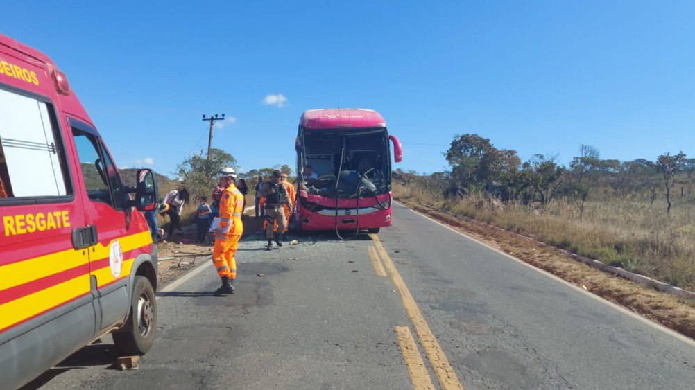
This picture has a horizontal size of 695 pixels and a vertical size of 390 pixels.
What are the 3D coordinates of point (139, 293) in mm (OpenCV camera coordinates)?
(-1911, 905, 4486)

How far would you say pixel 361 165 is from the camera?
46.1 ft

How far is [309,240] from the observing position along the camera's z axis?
42.4 ft

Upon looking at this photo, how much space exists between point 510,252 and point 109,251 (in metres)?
10.8

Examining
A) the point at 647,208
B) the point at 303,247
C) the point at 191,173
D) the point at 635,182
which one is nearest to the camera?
the point at 303,247

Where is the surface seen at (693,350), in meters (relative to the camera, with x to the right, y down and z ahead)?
(3.83, 1.72, 5.90)

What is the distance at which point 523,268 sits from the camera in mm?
10486

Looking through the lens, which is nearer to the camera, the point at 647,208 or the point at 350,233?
the point at 350,233

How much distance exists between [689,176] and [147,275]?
119 ft

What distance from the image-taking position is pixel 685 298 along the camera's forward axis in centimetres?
828

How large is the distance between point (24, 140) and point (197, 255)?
7921mm

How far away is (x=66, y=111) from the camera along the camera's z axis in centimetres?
361

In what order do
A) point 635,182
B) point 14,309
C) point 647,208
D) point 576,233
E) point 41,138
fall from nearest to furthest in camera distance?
point 14,309 < point 41,138 < point 576,233 < point 647,208 < point 635,182

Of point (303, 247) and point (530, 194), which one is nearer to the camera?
point (303, 247)

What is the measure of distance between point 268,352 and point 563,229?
40.9 ft

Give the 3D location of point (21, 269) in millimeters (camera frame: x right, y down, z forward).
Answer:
(-1849, 421, 2713)

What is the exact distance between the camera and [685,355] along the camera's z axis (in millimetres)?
5677

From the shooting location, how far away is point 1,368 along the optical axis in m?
2.54

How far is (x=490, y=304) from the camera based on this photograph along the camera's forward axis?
7.06 meters

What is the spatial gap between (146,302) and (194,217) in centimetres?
1290

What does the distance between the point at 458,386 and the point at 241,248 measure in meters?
7.85

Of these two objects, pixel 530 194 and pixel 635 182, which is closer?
pixel 530 194

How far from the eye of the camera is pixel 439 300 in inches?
276
